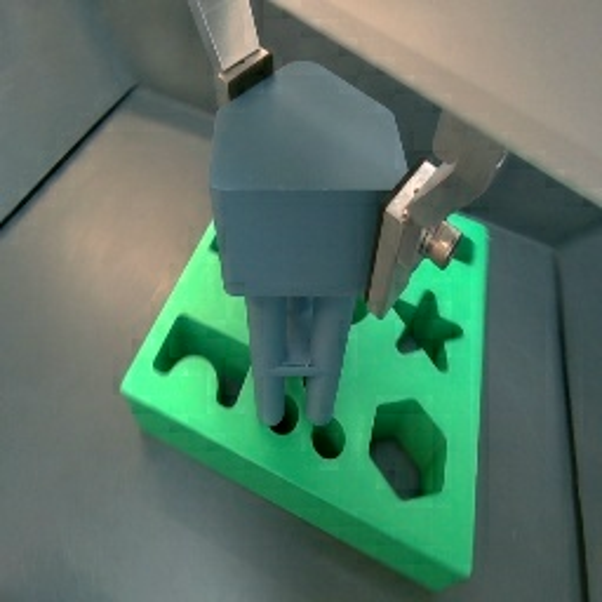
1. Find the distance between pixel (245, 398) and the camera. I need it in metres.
Around 0.244 m.
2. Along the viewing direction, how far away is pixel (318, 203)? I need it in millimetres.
122 mm from the camera.
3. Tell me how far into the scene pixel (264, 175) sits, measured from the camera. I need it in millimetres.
Roughly 122 mm.
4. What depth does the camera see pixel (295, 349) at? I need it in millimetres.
Pixel (295, 349) sits about 196 mm away.
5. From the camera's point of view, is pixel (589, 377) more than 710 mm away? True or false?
False.
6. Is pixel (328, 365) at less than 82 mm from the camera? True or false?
False.
